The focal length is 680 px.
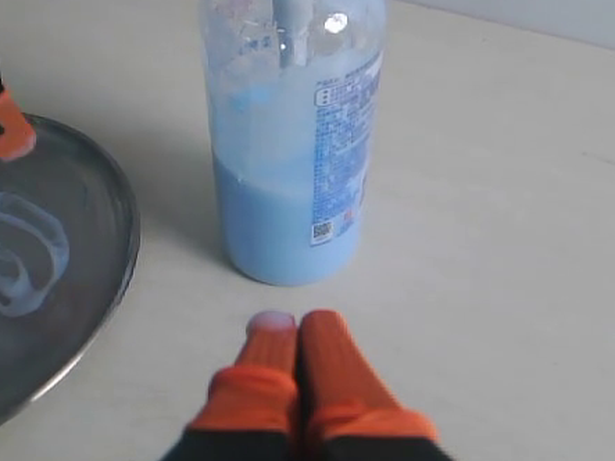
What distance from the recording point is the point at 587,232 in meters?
0.414

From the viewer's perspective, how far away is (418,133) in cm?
46.6

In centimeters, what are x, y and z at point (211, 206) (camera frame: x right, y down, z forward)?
(-5.9, -1.5, 42.1)

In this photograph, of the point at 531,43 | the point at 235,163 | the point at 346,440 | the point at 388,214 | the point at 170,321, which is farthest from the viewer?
the point at 531,43

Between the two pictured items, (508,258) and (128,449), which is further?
(508,258)

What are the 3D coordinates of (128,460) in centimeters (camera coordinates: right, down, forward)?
(-8.2, 10.5, 32.3)

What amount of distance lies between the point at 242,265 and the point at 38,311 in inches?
4.42

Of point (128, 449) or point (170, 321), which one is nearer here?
point (128, 449)

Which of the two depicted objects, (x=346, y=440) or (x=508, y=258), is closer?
(x=346, y=440)

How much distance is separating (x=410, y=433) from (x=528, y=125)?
1.401ft

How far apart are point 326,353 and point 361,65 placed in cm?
20.4

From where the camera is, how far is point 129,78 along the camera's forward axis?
0.500 m

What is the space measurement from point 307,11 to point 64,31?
1.112 ft

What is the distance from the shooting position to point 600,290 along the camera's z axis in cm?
38.8

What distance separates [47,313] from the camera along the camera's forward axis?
37.3 centimetres

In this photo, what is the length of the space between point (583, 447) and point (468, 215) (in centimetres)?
14.3

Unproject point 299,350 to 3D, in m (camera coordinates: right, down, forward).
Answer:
(-0.001, 0.018, 0.103)

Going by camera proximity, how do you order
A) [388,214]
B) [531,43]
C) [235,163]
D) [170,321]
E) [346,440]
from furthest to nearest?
1. [531,43]
2. [388,214]
3. [170,321]
4. [235,163]
5. [346,440]

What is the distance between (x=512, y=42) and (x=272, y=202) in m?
0.304

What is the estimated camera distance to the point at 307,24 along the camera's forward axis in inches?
10.60

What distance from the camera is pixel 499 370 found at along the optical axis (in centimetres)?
35.6

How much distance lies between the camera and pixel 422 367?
1.167 feet

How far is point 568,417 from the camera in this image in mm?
342
